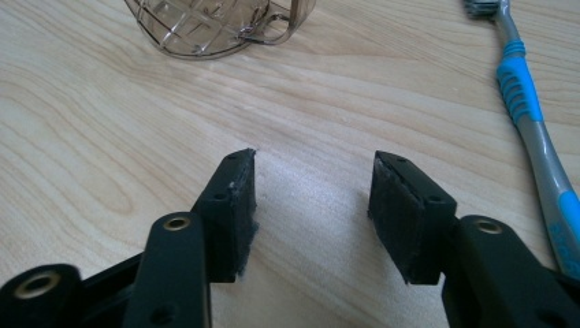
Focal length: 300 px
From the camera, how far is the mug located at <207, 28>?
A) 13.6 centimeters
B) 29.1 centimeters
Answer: A)
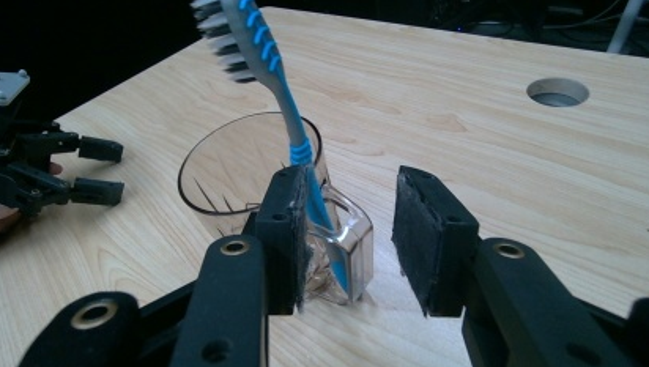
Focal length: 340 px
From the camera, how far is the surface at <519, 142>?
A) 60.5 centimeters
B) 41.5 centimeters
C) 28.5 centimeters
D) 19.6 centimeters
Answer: C)
